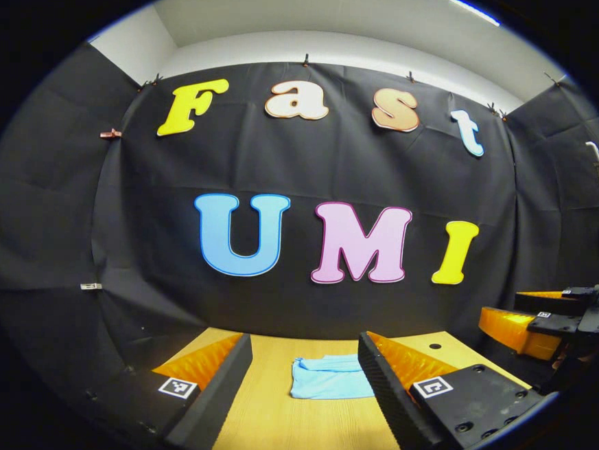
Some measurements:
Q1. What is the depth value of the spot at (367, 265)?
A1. It's roughly 73.5 cm from the lens.

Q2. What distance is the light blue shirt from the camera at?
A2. Looks like 50.3 cm.

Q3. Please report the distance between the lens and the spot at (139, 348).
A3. I'd say 61.0 cm.

